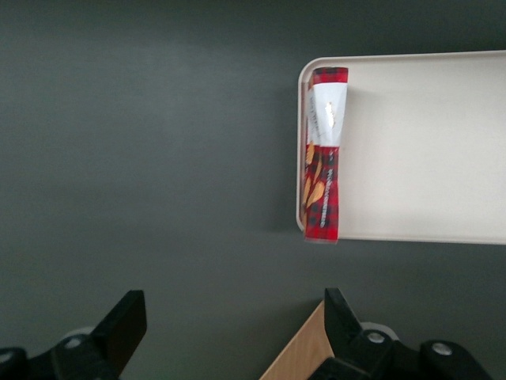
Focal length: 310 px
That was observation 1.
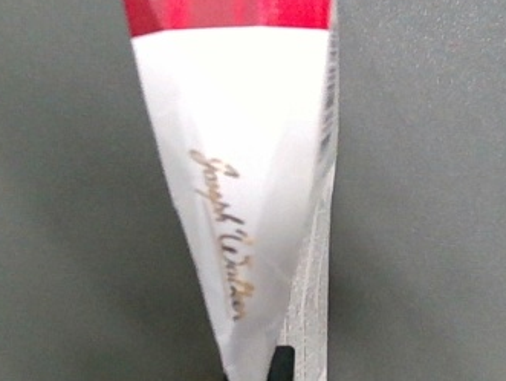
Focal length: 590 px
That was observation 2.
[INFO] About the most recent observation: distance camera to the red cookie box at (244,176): 11.3 centimeters
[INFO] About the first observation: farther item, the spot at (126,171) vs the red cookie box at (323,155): the spot at (126,171)
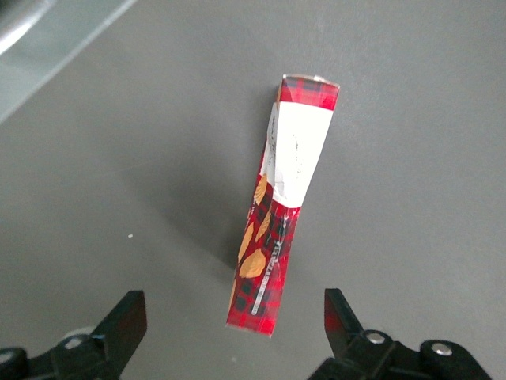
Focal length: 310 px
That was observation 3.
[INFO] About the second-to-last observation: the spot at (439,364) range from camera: 23.1 centimeters
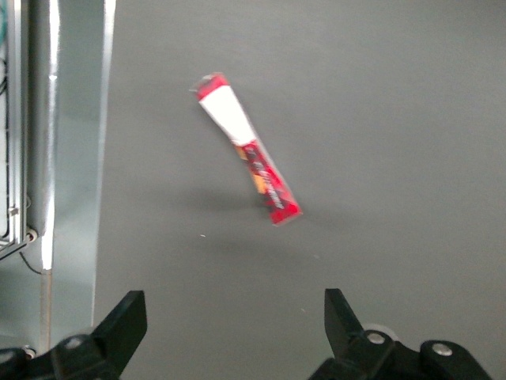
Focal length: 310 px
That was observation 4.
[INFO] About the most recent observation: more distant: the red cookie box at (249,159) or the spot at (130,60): the spot at (130,60)
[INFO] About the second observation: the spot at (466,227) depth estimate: 21.9 centimeters
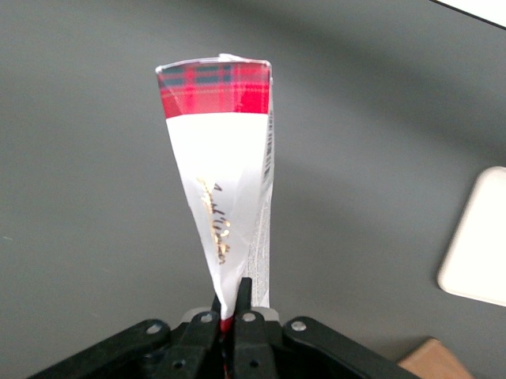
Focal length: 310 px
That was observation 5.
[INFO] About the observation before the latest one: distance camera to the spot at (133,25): 45.5 centimeters
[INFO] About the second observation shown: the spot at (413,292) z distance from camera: 22.6 centimeters
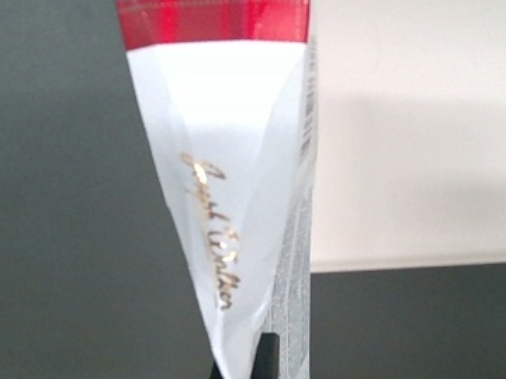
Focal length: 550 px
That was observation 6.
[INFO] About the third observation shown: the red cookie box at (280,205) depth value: 22.9 centimeters
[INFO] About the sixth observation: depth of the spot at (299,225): 15.3 centimeters
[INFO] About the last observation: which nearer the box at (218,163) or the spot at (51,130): the box at (218,163)
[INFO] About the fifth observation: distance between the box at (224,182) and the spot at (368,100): 50.7 centimeters
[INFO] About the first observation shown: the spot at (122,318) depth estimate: 12.2 centimeters
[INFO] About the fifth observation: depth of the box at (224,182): 11.4 centimeters
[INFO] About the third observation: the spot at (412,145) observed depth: 32.6 centimeters
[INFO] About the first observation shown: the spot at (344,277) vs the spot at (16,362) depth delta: 38.9 centimeters
